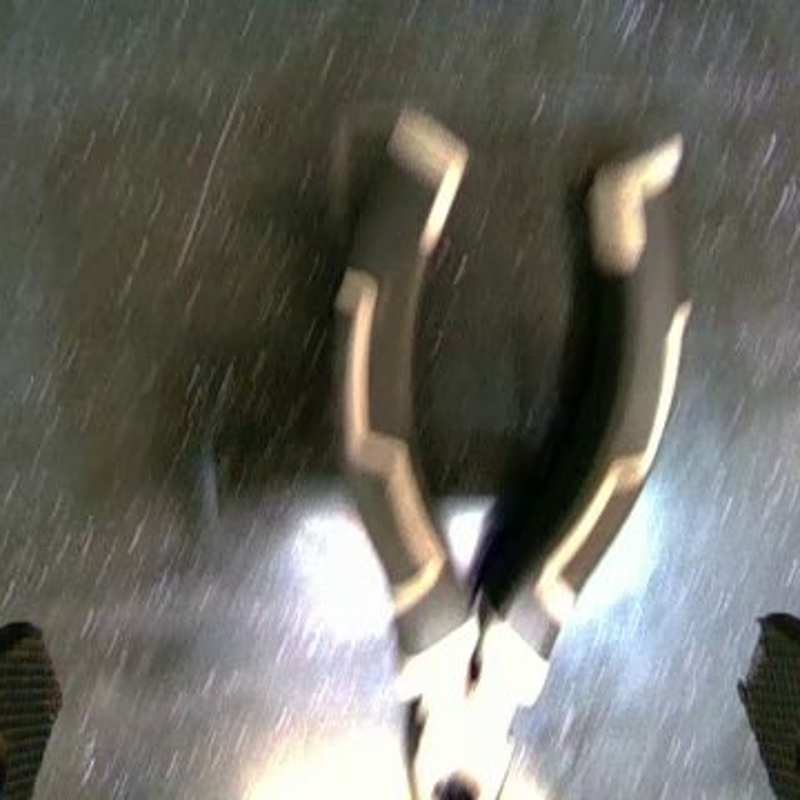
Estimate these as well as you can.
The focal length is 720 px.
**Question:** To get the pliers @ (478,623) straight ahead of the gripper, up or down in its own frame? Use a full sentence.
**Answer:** In the gripper frame, the vertical direction toward the pliers @ (478,623) is down.

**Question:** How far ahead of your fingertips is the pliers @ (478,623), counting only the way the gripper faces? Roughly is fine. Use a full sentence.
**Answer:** To be level with the pliers @ (478,623), the gripper must still advance 3 cm.

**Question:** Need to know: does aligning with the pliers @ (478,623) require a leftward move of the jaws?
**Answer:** no

